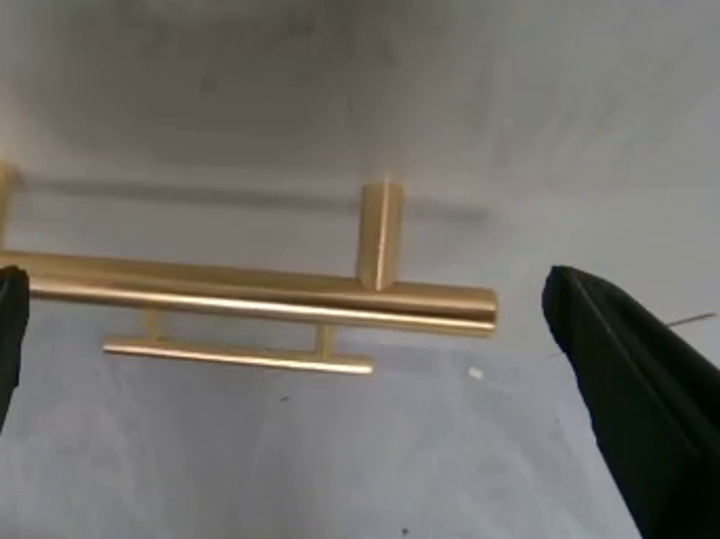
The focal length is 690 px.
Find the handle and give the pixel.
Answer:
(181, 286)

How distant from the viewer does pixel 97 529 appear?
0.567 metres

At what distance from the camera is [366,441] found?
1.944 feet

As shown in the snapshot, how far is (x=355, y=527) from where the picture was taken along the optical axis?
1.942 feet

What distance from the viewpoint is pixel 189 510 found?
1.893ft

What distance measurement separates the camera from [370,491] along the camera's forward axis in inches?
23.40

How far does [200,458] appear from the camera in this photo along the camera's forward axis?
0.575 metres

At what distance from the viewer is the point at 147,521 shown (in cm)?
57.2

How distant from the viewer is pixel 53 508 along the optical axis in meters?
0.564
